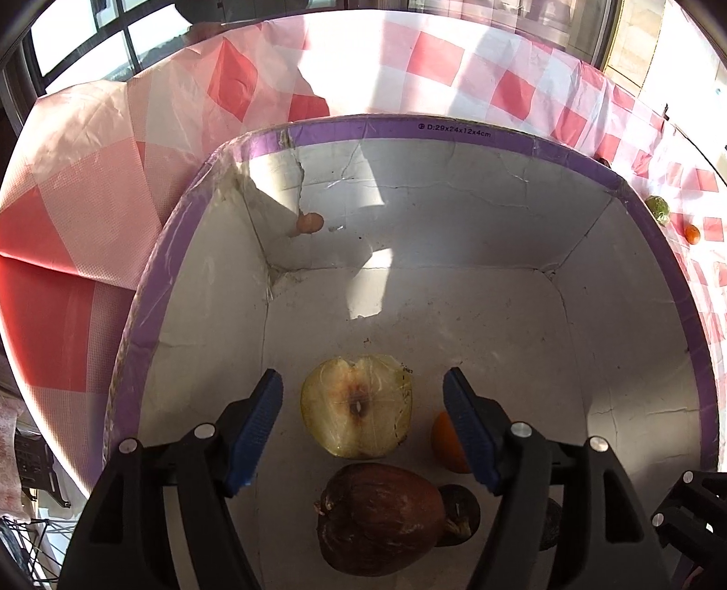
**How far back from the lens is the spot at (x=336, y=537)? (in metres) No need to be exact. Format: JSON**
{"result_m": 0.09}

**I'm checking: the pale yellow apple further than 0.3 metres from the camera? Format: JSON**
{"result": false}

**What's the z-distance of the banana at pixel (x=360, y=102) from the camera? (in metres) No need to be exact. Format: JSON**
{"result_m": null}

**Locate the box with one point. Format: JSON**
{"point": [459, 130]}

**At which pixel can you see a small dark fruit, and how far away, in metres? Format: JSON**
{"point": [461, 513], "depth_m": 0.12}

